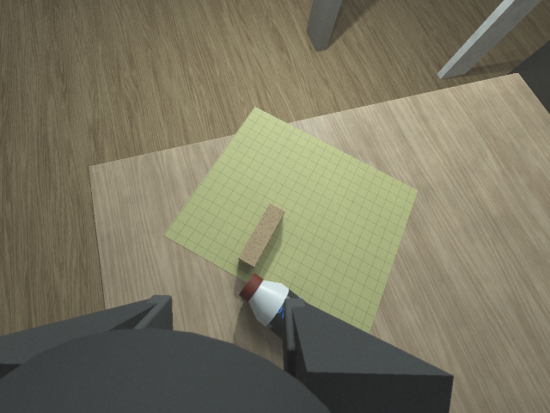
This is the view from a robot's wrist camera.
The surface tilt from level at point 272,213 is 0°.
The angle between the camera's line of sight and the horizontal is 72°.
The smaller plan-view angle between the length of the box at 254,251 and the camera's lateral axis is 62°.
